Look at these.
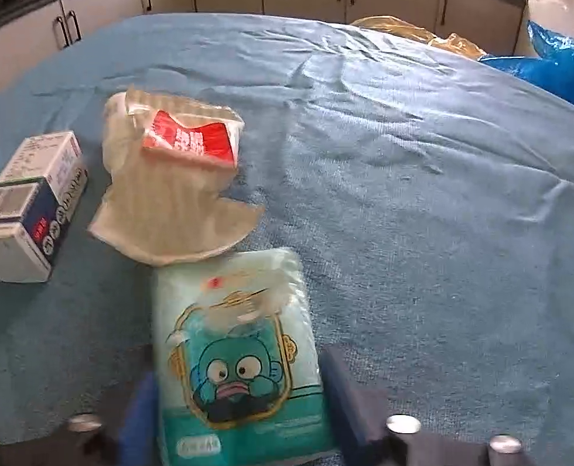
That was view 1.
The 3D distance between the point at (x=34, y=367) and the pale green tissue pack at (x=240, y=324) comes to 9.1 centimeters.
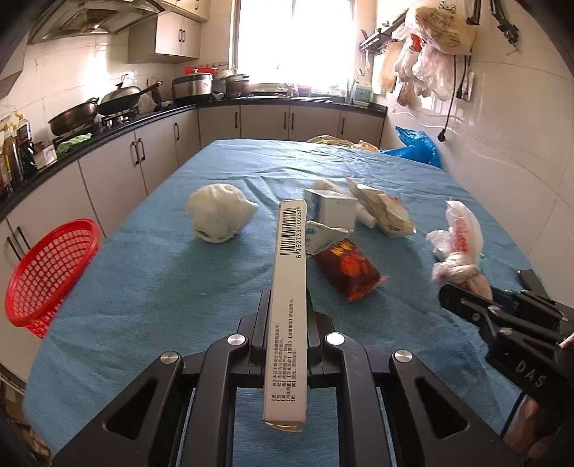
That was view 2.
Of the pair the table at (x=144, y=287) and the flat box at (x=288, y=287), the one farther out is the table.
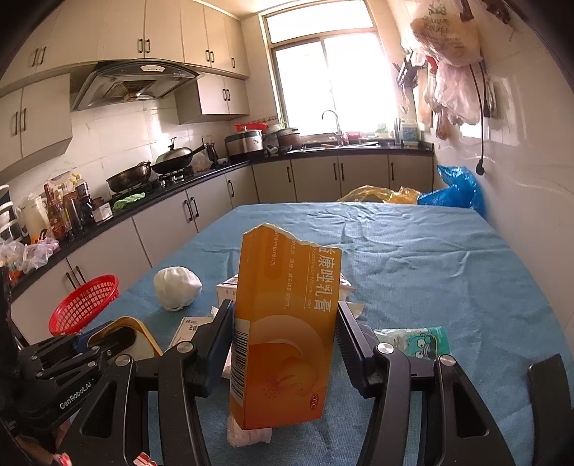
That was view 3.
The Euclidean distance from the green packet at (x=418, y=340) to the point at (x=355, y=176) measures 149.2 centimeters.
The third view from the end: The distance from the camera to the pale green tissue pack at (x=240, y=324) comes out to 10.2 centimeters.
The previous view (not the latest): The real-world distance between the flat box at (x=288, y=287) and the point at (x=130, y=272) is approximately 18.0 centimeters.
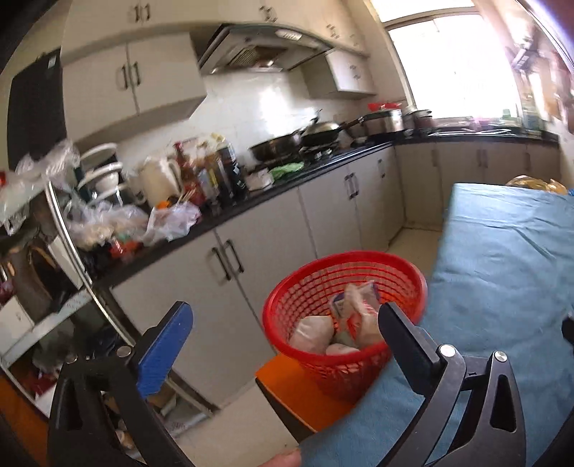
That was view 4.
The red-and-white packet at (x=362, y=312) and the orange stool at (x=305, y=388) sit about 19.8 centimeters from each other.
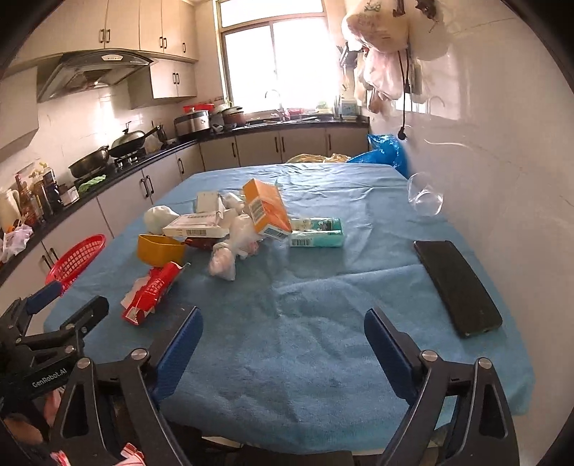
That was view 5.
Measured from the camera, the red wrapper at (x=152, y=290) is 19.7 centimeters away.
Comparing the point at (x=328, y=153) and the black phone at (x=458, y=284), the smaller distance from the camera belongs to the black phone at (x=458, y=284).
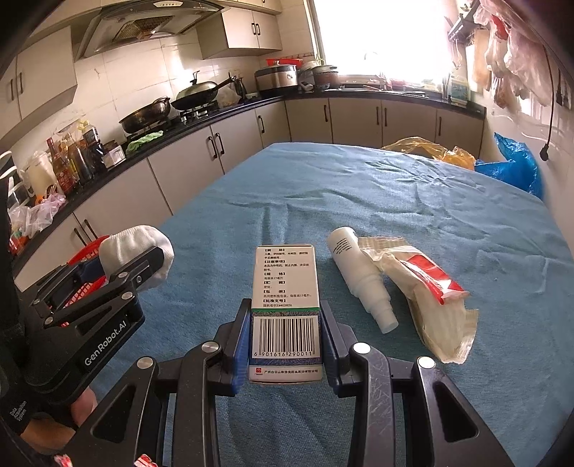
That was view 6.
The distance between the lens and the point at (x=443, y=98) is 103.9 centimeters.
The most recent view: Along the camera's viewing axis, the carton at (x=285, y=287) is 11.3 centimeters out.
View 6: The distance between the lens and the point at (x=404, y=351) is 13.0 centimeters.
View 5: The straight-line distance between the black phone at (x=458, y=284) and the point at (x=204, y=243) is 34.8 centimeters.
